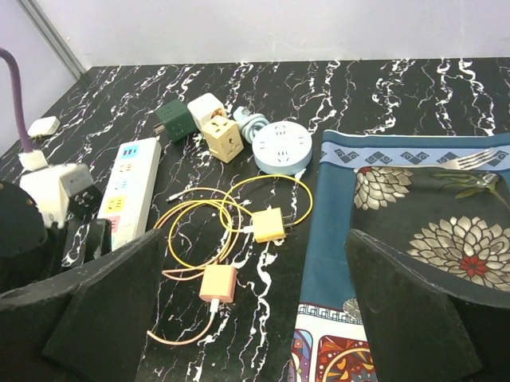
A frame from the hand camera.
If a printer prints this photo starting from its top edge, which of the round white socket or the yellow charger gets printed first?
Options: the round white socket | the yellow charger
the round white socket
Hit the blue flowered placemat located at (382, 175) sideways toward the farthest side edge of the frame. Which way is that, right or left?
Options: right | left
left
